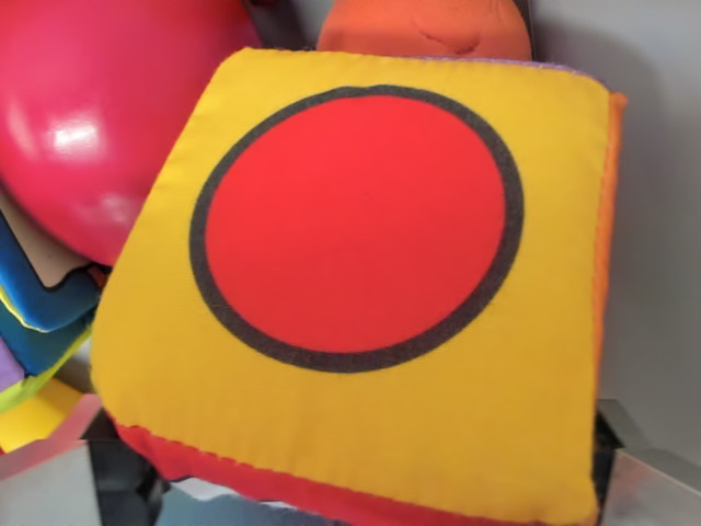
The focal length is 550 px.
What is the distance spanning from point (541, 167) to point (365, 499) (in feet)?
0.18

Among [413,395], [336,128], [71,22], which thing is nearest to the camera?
[413,395]

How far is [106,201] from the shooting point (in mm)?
126

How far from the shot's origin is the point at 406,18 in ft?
0.43

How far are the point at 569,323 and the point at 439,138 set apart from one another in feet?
0.12

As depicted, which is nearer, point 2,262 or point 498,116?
point 498,116

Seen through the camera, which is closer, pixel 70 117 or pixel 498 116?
pixel 498 116

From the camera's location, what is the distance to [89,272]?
157 mm

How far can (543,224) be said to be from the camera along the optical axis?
3.22 inches

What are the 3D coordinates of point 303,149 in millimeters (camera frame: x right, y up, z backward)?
(-9, 19, -93)

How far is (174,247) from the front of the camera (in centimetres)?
9.1

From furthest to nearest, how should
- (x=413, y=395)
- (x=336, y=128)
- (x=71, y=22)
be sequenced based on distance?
1. (x=71, y=22)
2. (x=336, y=128)
3. (x=413, y=395)

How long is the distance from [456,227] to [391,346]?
2.0 centimetres

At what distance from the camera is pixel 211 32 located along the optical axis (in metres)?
0.13

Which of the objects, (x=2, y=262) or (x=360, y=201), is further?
(x=2, y=262)

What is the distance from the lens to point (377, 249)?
82 millimetres

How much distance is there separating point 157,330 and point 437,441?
0.146ft

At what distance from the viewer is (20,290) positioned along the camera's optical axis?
13.2 cm

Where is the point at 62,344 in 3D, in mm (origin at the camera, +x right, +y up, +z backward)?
(-80, -21, -150)

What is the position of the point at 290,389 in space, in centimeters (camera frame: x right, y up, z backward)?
(-0.9, -1.7, -7.6)

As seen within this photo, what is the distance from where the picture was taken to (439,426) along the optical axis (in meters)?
0.07

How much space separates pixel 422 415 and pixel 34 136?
4.09 inches
